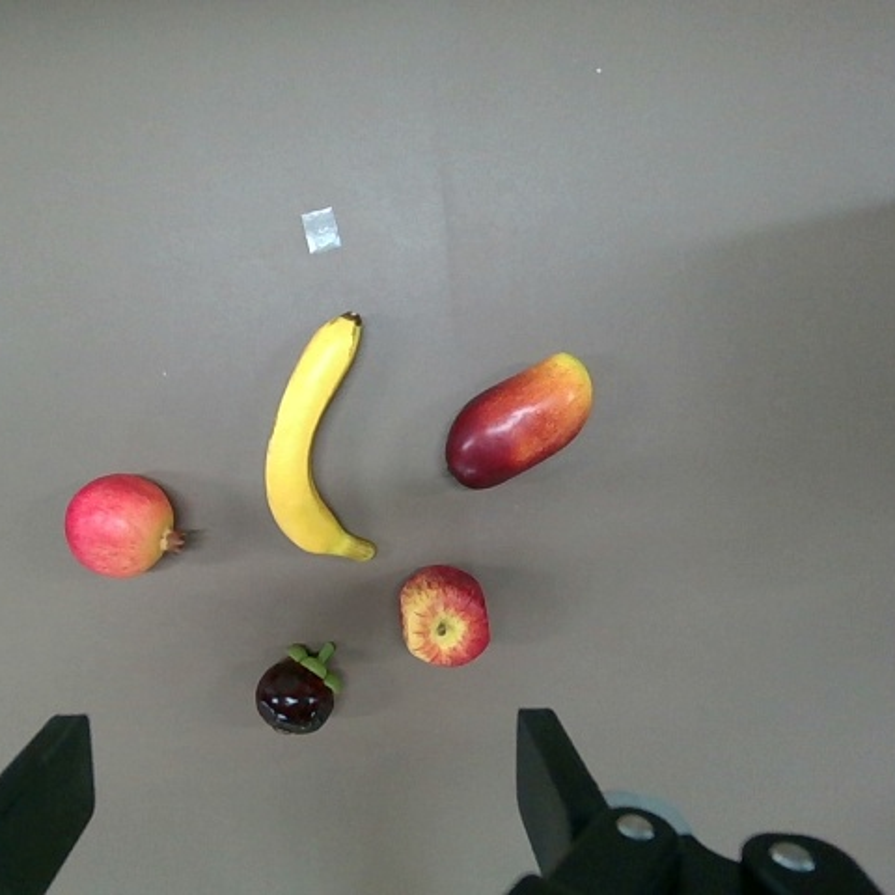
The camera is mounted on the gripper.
(1) find the forward offset of the banana from the fingertips along the gripper's pointing direction
(A) 60.5 cm
(B) 22.9 cm
(C) 37.2 cm
Solution: C
(2) Are the gripper fingertips closer than 100 cm to the small pale tag?
(A) Yes
(B) No
Solution: A
(3) What planar move lines the claw up with the banana, no forward motion?
(A) left: 2.7 cm, up: 3.8 cm
(B) right: 2.7 cm, up: 3.8 cm
(C) right: 2.7 cm, down: 3.8 cm
(D) left: 2.7 cm, down: 3.8 cm
Solution: A
(4) how far do the fingers have to go forward to get to the apple
(A) 35.1 cm
(B) 12.0 cm
(C) 20.5 cm
(D) 60.1 cm
Solution: A
(5) Exercise: find the lateral displacement from the fingertips to the apple.
(A) right: 7.3 cm
(B) left: 7.3 cm
Solution: A
